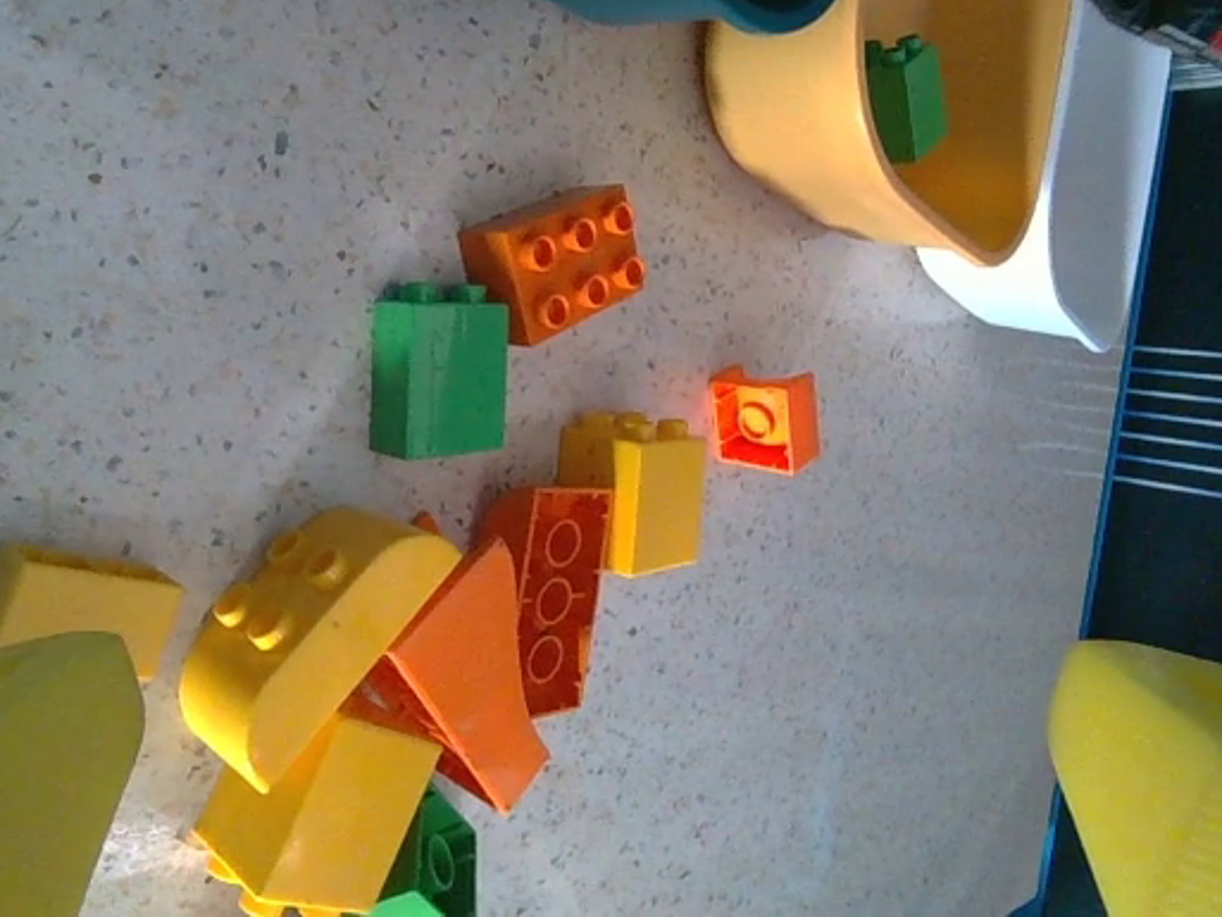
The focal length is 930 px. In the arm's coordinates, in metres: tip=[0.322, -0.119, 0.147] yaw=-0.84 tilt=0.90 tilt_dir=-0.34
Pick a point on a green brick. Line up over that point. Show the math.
Green brick: at (906, 91)
Going straight down, the gripper lands at: (92, 475)
Gap right in the picture ≈ 0.279 m
Gap up in the picture ≈ 0.107 m
Picture right, in the arm's axes = (cos(yaw), sin(yaw)) = (cos(-0.84), sin(-0.84)) = (0.667, -0.745)
Picture up, in the arm's axes = (-sin(yaw), cos(yaw)) = (0.745, 0.667)
Move = gap right * picture right + gap up * picture up = 0.279 * (0.667, -0.745) + 0.107 * (0.745, 0.667) = (0.266, -0.136) m
Goal = tip + move = (0.322, -0.119) + (0.266, -0.136) = (0.588, -0.255) m
Distance to move = sqrt(0.266^2 + (-0.136)^2) = 0.299 m
Lined up before moving (within 0.02 m)? 0.299 >= 0.02, so no
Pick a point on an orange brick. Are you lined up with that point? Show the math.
Orange brick: at (560, 263)
Going straight down, the gripper lands at: (92, 475)
Gap right in the picture ≈ 0.112 m
Gap up in the picture ≈ 0.042 m
Picture right, in the arm's axes = (cos(yaw), sin(yaw)) = (cos(-0.84), sin(-0.84)) = (0.667, -0.745)
Picture up, in the arm's axes = (-sin(yaw), cos(yaw)) = (0.745, 0.667)
Move = gap right * picture right + gap up * picture up = 0.112 * (0.667, -0.745) + 0.042 * (0.745, 0.667) = (0.106, -0.055) m
Goal = tip + move = (0.322, -0.119) + (0.106, -0.055) = (0.428, -0.174) m
Distance to move = sqrt(0.106^2 + (-0.055)^2) = 0.119 m
Lined up (within 0.02 m)? 0.119 >= 0.02, so no
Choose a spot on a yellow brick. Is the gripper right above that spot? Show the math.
Yellow brick: at (639, 489)
Going straight down, the gripper lands at: (92, 475)
Gap right in the picture ≈ 0.131 m
Gap up in the picture ≈ -0.021 m
Picture right, in the arm's axes = (cos(yaw), sin(yaw)) = (cos(-0.84), sin(-0.84)) = (0.667, -0.745)
Picture up, in the arm's axes = (-sin(yaw), cos(yaw)) = (0.745, 0.667)
Move = gap right * picture right + gap up * picture up = 0.131 * (0.667, -0.745) + (-0.021) * (0.745, 0.667) = (0.072, -0.112) m
Goal = tip + move = (0.322, -0.119) + (0.072, -0.112) = (0.394, -0.231) m
Distance to move = sqrt(0.072^2 + (-0.112)^2) = 0.133 m
Lined up (within 0.02 m)? 0.133 >= 0.02, so no
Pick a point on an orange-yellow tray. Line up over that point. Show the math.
Orange-yellow tray: at (865, 206)
Going straight down, the gripper lands at: (92, 475)
Gap right in the picture ≈ 0.225 m
Gap up in the picture ≈ 0.061 m
Picture right, in the arm's axes = (cos(yaw), sin(yaw)) = (cos(-0.84), sin(-0.84)) = (0.667, -0.745)
Picture up, in the arm's axes = (-sin(yaw), cos(yaw)) = (0.745, 0.667)
Move = gap right * picture right + gap up * picture up = 0.225 * (0.667, -0.745) + 0.061 * (0.745, 0.667) = (0.196, -0.127) m
Goal = tip + move = (0.322, -0.119) + (0.196, -0.127) = (0.518, -0.246) m
Distance to move = sqrt(0.196^2 + (-0.127)^2) = 0.234 m
Lined up before moving (within 0.02 m)? 0.234 >= 0.02, so no
